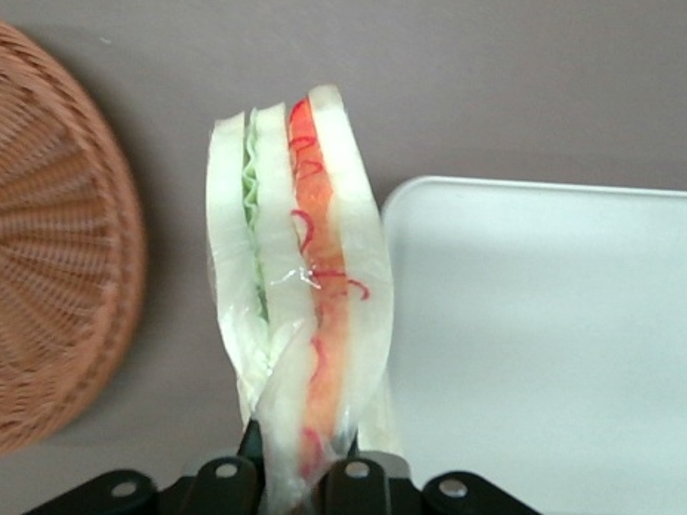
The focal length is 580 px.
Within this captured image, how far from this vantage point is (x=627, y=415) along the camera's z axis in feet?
1.346

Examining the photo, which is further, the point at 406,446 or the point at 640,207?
the point at 406,446

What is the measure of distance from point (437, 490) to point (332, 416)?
0.108 feet

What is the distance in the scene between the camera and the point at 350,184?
16.5 centimetres

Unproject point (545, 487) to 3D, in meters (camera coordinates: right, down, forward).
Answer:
(0.149, 0.170, 0.423)

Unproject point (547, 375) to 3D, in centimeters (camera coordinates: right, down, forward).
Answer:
(14.5, 8.3, 40.7)

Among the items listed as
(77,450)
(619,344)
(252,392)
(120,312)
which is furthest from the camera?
(77,450)

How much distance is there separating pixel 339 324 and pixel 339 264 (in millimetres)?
17

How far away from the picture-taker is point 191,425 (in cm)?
42.4

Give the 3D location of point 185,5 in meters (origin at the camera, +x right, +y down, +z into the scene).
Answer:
(-0.102, -0.163, 0.366)

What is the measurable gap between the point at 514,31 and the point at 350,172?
25.4 centimetres

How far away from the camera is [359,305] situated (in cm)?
14.8

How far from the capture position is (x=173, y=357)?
1.356ft

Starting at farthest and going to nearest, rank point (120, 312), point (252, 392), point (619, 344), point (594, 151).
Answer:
point (619, 344) → point (594, 151) → point (120, 312) → point (252, 392)

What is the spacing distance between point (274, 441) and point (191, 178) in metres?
0.287

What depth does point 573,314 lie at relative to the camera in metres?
0.397

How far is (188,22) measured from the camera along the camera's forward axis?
14.50 inches

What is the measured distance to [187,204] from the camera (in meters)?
0.391

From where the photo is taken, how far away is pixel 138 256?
34.2cm

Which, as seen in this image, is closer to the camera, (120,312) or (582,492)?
(120,312)

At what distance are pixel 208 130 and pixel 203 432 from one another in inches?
8.56

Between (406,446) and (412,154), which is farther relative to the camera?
(406,446)

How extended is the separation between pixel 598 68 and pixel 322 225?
29.2cm
